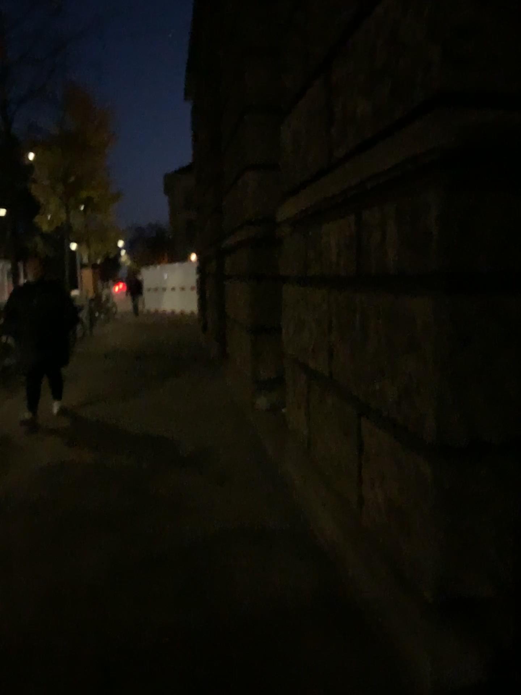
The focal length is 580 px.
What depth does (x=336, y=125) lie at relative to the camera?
8.26 feet

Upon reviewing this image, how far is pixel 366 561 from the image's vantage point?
7.78ft

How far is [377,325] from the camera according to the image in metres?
2.19

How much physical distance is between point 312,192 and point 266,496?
5.98 ft

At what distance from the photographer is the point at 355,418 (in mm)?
2451

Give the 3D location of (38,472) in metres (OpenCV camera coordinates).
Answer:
(-1.57, 0.94, 4.12)

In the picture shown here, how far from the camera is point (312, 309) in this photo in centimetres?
317

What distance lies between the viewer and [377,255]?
2178 millimetres

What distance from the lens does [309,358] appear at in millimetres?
3236

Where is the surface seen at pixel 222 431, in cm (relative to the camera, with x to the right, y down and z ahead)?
(-31, 78, 493)

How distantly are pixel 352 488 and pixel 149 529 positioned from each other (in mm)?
1213

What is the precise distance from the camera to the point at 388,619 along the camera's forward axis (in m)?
2.08

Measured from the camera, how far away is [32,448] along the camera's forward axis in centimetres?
473

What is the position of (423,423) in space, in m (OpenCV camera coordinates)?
(0.50, 0.25, 1.77)

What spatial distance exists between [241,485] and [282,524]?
2.04 ft
